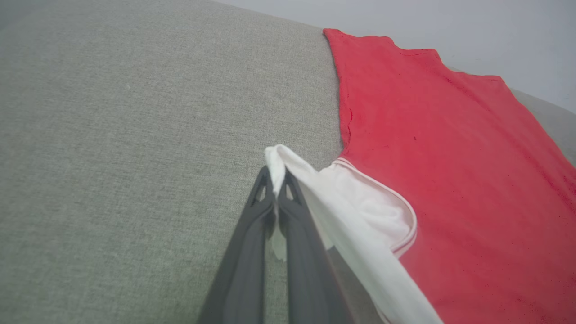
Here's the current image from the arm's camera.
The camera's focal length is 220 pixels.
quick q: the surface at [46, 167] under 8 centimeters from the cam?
No.
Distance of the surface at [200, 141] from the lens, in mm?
176 millimeters.
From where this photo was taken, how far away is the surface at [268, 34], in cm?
31.0 centimeters.
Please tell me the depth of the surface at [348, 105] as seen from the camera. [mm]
235 millimeters.
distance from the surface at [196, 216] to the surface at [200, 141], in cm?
6.0 centimeters.
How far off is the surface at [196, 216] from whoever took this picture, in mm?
145 millimeters.
